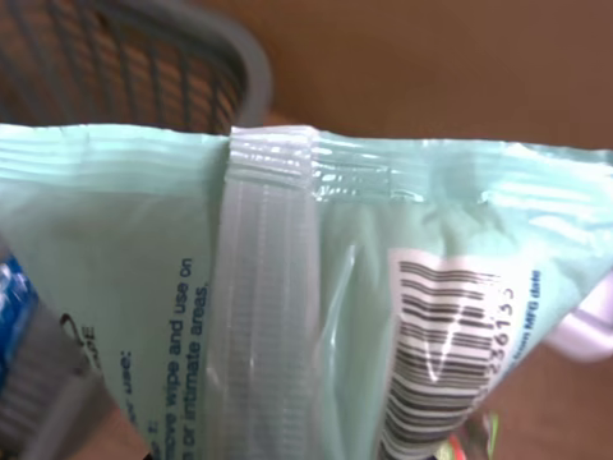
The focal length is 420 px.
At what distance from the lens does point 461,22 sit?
0.430 meters

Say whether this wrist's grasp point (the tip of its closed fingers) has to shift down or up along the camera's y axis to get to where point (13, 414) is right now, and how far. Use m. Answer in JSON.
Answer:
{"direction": "down", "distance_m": 0.161}

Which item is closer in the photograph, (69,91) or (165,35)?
(165,35)

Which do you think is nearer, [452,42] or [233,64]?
[233,64]

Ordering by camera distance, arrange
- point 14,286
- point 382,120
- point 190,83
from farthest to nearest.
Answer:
point 382,120, point 14,286, point 190,83

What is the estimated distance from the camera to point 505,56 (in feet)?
1.449

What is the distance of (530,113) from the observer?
487mm

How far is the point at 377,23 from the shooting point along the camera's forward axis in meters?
0.469

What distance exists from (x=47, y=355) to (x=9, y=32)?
0.336 meters

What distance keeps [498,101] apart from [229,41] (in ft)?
1.076

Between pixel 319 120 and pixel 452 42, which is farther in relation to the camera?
pixel 319 120

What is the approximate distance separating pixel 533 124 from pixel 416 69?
0.151 m

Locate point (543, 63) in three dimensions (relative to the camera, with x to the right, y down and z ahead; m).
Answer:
(0.241, -0.170, 0.432)

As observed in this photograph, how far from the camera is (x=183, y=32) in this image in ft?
1.117

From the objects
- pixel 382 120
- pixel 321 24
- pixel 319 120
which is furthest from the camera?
pixel 319 120

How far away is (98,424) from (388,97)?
532 millimetres

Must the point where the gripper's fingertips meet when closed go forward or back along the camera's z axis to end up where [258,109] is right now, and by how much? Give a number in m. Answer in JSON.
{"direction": "forward", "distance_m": 0.214}

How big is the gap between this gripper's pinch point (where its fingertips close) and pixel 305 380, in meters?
0.025

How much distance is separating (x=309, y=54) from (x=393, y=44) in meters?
0.115

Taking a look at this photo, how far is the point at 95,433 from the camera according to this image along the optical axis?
0.451 metres

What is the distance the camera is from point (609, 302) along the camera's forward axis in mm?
538

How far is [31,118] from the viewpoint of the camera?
45.5 centimetres

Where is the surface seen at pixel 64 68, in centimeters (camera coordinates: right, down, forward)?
(-26.3, -17.5, 43.4)

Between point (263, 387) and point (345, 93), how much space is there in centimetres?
55.2

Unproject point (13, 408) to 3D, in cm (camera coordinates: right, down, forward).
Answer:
(-31.1, 18.9, 42.0)

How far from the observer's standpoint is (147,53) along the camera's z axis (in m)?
0.378

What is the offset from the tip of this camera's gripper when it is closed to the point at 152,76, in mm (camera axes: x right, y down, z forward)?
(-146, -186, 307)
